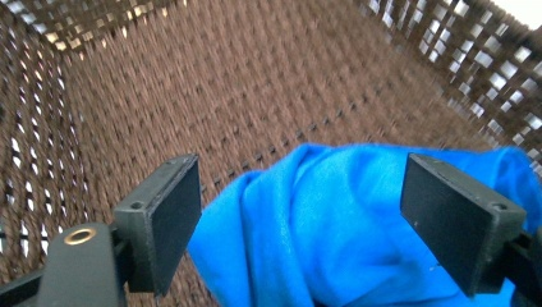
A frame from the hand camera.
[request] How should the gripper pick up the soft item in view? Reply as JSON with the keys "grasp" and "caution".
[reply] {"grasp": "pinch a raised fold between the jaws and lift slowly", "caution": "avoid catching the jaws on the woven surface"}
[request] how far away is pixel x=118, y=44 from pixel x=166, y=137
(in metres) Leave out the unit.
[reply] 0.113
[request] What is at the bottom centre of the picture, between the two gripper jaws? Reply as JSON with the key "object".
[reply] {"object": "bright blue cloth"}
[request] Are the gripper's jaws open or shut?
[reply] The gripper's jaws are open, with a wide gap between them.
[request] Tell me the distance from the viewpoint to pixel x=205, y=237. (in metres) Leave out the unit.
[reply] 0.115
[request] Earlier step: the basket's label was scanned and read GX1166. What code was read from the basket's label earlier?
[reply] GX1166
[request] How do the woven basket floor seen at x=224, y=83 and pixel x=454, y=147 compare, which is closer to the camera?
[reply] pixel x=454, y=147
